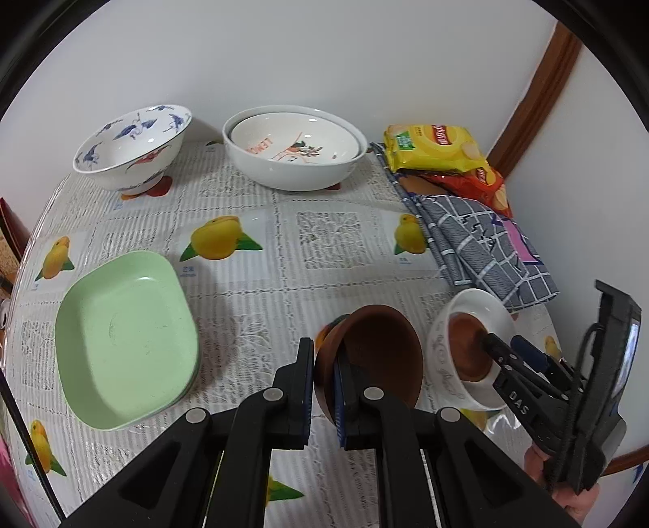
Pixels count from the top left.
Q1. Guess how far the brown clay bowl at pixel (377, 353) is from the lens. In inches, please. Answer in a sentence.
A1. The brown clay bowl at pixel (377, 353) appears at a camera distance of 5.5 inches.

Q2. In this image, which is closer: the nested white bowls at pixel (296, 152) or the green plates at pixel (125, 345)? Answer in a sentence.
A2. Of the green plates at pixel (125, 345) and the nested white bowls at pixel (296, 152), the one nearer the lens is the green plates.

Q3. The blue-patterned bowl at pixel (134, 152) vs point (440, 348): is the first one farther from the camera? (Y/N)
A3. Y

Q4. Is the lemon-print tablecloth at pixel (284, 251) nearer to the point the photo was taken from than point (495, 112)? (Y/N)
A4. Y

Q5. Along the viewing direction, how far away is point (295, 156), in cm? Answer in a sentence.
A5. Seen from the camera, point (295, 156) lies at a depth of 34.2 centimetres.

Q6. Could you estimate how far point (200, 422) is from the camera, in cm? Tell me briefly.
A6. Point (200, 422) is at a depth of 6.2 centimetres.

